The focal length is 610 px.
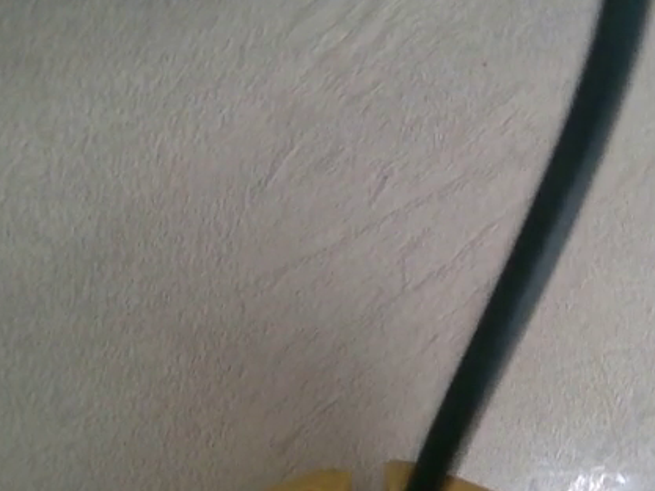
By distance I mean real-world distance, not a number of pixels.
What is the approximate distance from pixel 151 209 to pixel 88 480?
0.04m

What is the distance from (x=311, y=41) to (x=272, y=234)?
0.03 metres

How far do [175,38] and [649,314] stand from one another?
0.309ft

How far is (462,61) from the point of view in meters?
0.11

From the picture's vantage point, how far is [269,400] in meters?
0.10

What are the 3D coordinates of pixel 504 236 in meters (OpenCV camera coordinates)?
(0.031, -0.002, 0.104)

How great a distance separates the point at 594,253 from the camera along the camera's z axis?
10.6cm

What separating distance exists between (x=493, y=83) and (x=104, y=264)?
0.07 m

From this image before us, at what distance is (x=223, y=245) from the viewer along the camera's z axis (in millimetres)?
98

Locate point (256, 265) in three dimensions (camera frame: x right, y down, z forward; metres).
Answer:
(-0.011, 0.003, 0.099)

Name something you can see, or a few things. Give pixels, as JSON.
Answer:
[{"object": "black cable", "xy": [553, 209]}]

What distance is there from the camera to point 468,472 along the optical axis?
10.1 centimetres

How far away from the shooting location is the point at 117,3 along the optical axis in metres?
0.10

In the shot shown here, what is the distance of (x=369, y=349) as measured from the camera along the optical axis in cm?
10.0

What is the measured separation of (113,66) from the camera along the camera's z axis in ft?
0.32
